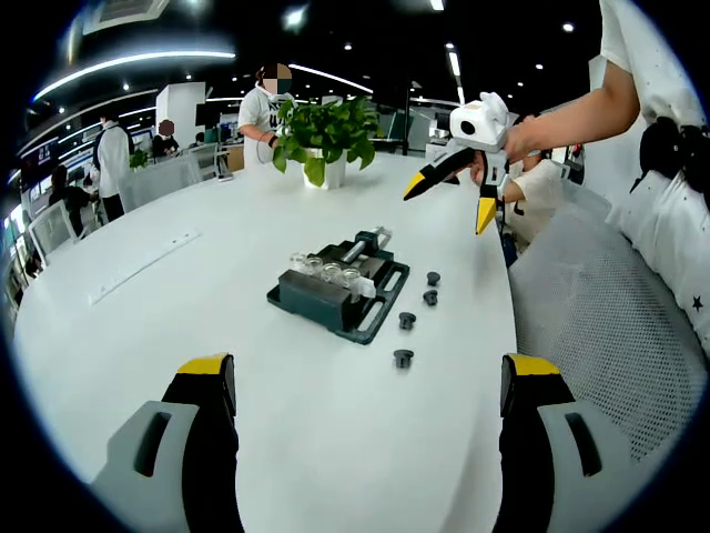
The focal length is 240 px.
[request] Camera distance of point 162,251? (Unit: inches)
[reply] About 13.6 inches
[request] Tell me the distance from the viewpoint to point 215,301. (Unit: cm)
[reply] About 25.5 centimeters
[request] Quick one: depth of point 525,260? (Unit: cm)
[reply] About 32.4 centimeters
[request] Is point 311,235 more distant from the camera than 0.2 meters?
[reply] Yes
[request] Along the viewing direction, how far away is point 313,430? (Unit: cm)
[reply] About 14.3 centimeters
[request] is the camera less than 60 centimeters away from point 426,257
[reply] Yes
